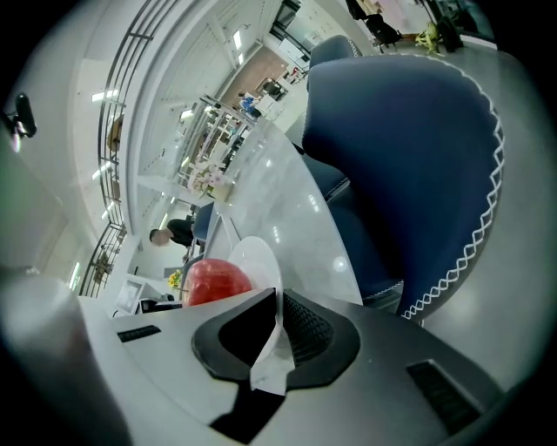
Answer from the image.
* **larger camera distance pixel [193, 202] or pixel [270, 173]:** pixel [193, 202]
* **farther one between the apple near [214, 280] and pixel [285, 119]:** pixel [285, 119]
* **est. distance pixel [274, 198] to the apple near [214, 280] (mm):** 188
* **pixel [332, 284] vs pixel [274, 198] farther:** pixel [274, 198]
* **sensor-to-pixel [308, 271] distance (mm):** 155
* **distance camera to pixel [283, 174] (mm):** 259
